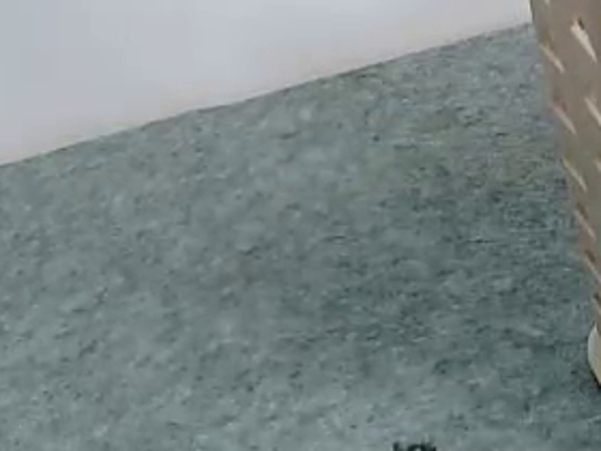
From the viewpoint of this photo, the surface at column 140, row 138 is 48 cm away.
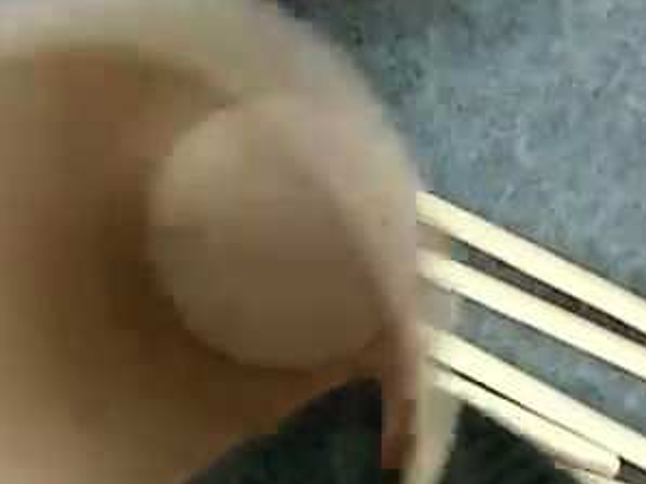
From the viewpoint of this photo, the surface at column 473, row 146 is 19 cm away.
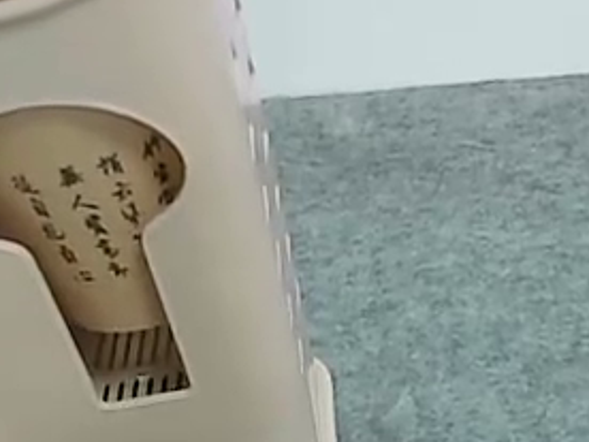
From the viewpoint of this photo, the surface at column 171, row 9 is 18 cm away.
